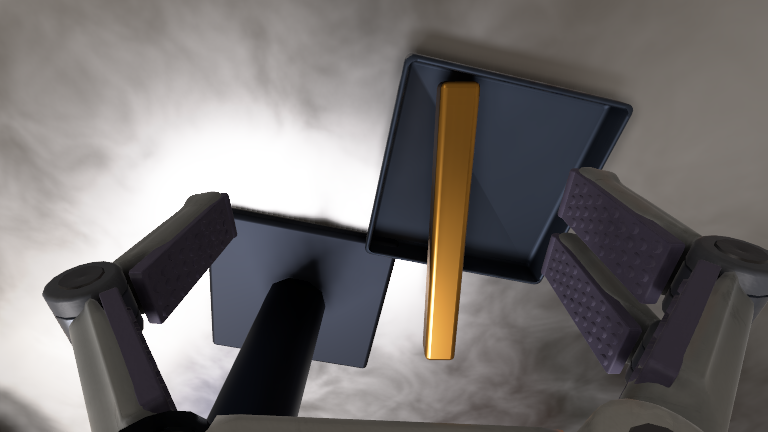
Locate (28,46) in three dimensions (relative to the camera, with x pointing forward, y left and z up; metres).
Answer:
(0.205, 0.211, 0.101)

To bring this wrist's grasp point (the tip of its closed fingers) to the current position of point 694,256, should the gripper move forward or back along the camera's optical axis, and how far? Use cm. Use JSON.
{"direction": "back", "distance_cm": 5.5}

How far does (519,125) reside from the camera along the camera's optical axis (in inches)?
8.47

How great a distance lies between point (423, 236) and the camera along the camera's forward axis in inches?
10.08

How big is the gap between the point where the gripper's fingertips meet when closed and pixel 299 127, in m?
0.124

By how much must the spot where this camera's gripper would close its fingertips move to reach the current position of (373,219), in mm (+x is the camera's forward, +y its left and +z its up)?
(98, 10, -1)

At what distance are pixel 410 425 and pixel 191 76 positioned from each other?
234mm

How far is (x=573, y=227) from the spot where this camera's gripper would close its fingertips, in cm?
6.2

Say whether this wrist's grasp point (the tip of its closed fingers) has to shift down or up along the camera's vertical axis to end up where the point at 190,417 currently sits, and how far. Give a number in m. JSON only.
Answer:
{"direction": "down", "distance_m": 0.029}

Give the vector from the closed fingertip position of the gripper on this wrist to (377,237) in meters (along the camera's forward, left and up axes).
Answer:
(0.124, 0.008, -0.015)

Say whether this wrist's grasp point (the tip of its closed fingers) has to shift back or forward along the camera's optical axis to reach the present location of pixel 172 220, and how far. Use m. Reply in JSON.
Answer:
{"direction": "back", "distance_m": 0.023}

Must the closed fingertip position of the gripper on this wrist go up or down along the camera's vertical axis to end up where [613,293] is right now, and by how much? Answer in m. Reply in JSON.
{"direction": "down", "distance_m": 0.021}

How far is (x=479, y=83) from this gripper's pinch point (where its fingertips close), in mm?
121

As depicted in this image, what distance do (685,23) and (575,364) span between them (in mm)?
277

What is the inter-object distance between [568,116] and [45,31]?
0.313m

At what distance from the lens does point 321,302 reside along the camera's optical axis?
27.0 centimetres

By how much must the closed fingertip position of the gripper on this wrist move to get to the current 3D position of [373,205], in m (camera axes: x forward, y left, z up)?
(0.105, 0.010, 0.008)

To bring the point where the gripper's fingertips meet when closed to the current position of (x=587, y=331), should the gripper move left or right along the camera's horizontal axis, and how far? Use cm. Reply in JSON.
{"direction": "right", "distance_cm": 6.0}

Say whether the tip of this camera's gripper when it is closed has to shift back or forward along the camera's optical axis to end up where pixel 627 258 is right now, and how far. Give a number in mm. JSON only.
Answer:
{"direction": "back", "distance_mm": 40}

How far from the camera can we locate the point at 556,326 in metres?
0.299
